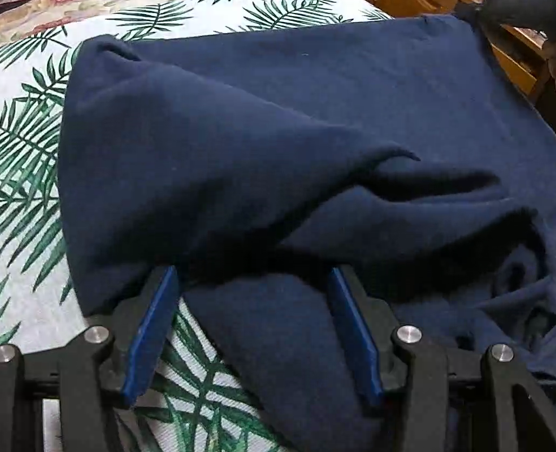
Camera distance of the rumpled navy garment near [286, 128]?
About 12 cm from the camera.

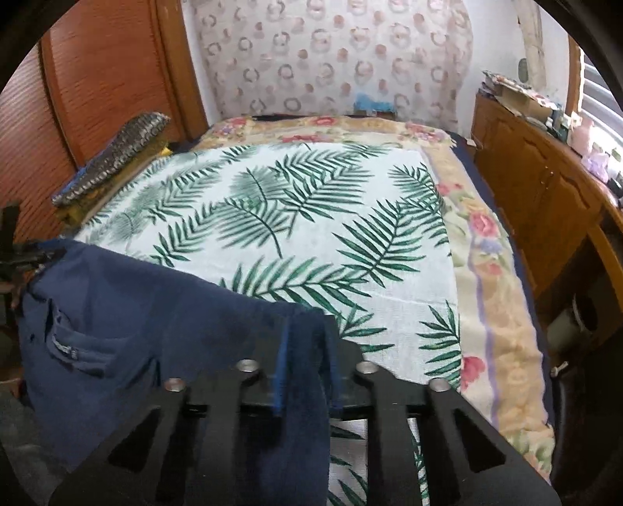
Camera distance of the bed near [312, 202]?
About 25 cm from the camera.

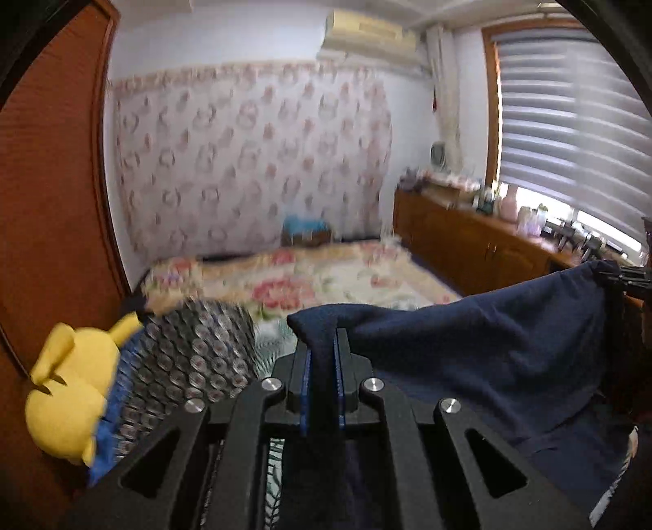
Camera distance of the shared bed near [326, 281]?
About 113 cm from the camera.

